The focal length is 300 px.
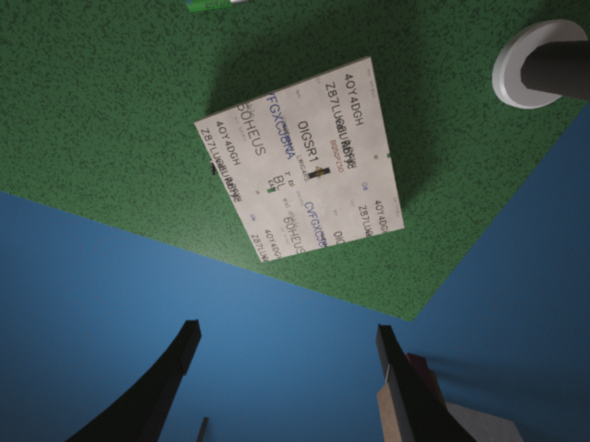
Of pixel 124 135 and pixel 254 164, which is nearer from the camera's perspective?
pixel 254 164

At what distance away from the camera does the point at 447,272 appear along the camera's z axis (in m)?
0.507

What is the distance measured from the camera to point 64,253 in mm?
1680

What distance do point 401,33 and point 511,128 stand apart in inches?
7.47

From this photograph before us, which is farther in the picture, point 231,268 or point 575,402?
point 575,402

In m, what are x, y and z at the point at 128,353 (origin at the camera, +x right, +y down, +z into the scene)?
(-1.157, 0.920, 2.080)

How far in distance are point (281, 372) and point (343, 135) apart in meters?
2.052

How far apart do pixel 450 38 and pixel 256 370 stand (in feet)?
7.140

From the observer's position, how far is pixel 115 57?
0.382m

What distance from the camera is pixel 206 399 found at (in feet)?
7.509

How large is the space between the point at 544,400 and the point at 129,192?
9.053ft

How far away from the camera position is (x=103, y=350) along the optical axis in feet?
6.841

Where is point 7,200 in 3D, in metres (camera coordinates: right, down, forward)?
(-1.471, -0.106, 1.532)

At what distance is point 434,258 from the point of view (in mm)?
495

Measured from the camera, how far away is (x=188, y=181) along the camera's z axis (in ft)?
1.508

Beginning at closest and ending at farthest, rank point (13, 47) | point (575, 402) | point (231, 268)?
point (13, 47)
point (231, 268)
point (575, 402)

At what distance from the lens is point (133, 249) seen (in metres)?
1.628
